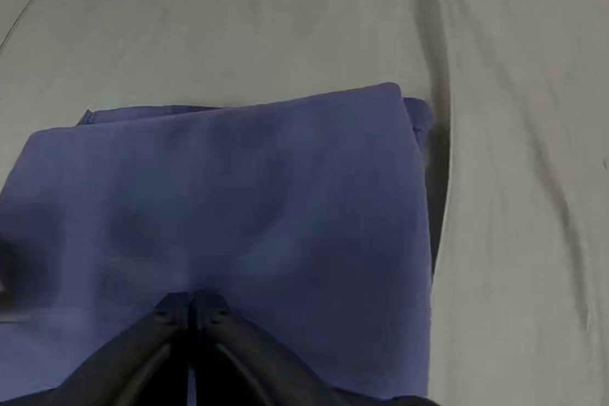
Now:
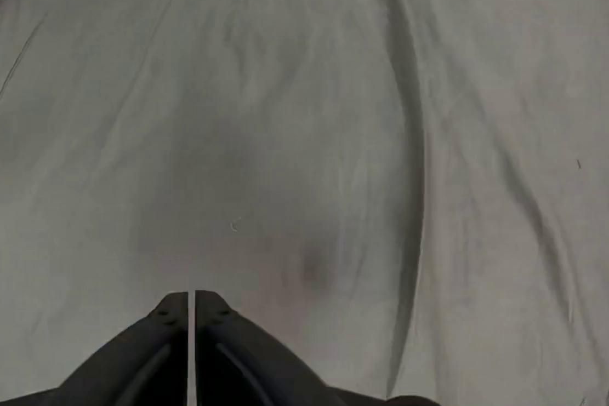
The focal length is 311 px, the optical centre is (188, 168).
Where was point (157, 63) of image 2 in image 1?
[164, 13]
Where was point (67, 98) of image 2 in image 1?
[68, 47]
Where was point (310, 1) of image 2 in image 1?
out of view
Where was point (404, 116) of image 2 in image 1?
[430, 83]
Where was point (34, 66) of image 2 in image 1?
[39, 18]
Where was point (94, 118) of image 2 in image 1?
[92, 67]
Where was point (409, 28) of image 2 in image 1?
out of view
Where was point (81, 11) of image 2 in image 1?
out of view
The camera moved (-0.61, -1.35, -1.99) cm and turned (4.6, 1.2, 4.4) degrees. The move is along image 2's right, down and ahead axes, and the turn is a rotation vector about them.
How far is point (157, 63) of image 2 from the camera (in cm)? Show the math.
Match in image 1: (164, 13)
Lens distortion: too large to triangulate
Depth ≈ 26.2 cm
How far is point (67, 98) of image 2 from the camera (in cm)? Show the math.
Match in image 1: (68, 47)
Lens distortion: too large to triangulate
Depth ≈ 30.3 cm
